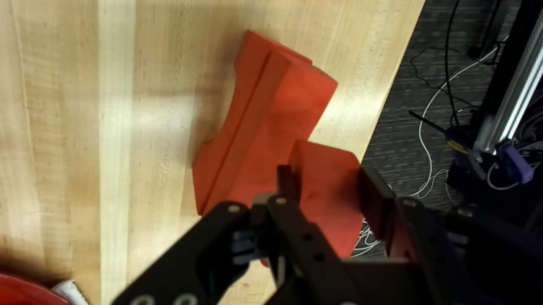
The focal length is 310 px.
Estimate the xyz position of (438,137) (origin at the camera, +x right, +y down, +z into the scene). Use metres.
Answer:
(0.998, -0.088, 1.867)

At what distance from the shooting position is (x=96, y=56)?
0.25m

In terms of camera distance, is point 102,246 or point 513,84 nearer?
point 102,246

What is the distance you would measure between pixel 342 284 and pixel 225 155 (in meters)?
0.17

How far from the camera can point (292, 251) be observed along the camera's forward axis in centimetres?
8.9

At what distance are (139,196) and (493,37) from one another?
6.088 feet

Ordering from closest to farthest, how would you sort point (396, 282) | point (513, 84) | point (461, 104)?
point (396, 282) → point (513, 84) → point (461, 104)

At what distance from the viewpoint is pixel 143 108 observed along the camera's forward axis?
280 mm

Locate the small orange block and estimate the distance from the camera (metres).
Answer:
(329, 196), 0.156 metres

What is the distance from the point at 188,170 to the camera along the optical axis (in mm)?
320

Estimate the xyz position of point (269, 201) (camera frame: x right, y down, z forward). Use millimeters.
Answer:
(-1, 20, 126)

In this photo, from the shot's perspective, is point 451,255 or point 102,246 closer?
point 451,255

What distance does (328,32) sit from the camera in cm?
29.3

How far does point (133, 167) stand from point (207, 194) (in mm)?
101

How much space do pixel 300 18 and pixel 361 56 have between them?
0.252ft

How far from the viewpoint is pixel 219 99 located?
295mm

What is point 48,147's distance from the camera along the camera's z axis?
27.2 cm

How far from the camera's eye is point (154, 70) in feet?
0.88
